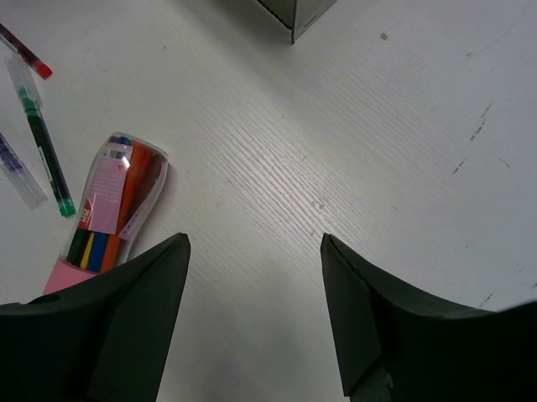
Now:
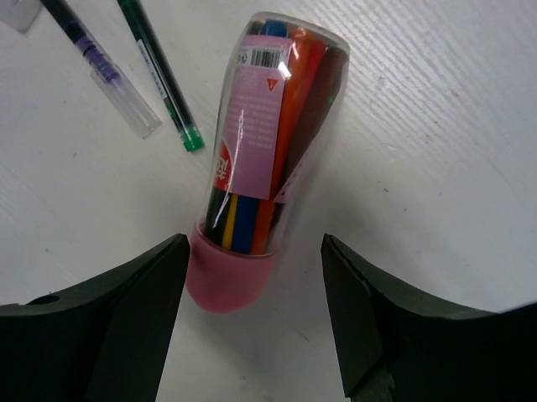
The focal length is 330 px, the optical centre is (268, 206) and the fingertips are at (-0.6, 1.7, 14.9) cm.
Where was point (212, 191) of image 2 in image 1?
[76, 230]
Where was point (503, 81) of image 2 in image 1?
[252, 173]
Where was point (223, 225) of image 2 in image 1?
[82, 253]
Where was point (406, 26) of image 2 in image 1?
[200, 146]
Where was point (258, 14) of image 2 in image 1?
[115, 133]
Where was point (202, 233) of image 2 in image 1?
[65, 259]
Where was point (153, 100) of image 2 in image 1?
[44, 184]
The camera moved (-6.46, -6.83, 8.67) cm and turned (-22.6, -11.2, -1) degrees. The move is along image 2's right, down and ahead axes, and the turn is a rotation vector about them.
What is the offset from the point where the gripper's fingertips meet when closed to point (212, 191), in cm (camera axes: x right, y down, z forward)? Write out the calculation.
In image 1: (76, 230)
Lens distortion: small
With the camera's turn undone = (76, 230) rotated by (22.6, 11.2, 1) degrees = (149, 97)
Disparity in y = 97 - 191 = -94 px
Pixels from centre = 97 - 206 = -109 px
Depth = (focal length · move down - pixels from centre · move ahead) / disparity = (330 · (-6.83) - (-109) · 8.67) / (-94) = (-2253.9 - (-945.03)) / (-94) = -1308.87 / (-94) = 13.9 cm
Right of the camera = (x - centre x) · depth / focal length = (212 - 268) · 13.9 / 330 = -2.4 cm
Down from the camera = (y - centre y) · depth / focal length = (191 - 206) · 13.9 / 330 = -0.6 cm
Offset = (right, down, depth) - fingertips = (-2.4, -0.6, 13.9) - (-0.6, 1.7, 14.9) = (-1.8, -2.3, -1.0) cm
If I closed now, would that point be between the fingertips? no
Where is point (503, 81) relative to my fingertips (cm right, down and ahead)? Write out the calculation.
In image 1: (252, 173)
Lens distortion: small
With the camera's turn undone = (252, 173) rotated by (22.6, 11.2, 1) degrees = (322, 27)
Disparity in x = 322 - 503 = -181 px
Pixels from centre = 322 - 268 = 54 px
Depth = (focal length · move right - pixels from centre · move ahead) / disparity = (330 · (-6.46) - 54 · 8.67) / (-181) = (-2131.8 - 468.18) / (-181) = -2599.98 / (-181) = 14.4 cm
Right of the camera ≈ 10.4 cm
Down from the camera ≈ -5.5 cm
Offset = (right, down, depth) - fingertips = (10.4, -5.5, 14.4) - (-0.6, 1.7, 14.9) = (11.0, -7.2, -0.5) cm
If I closed now, would that point be between the fingertips? no
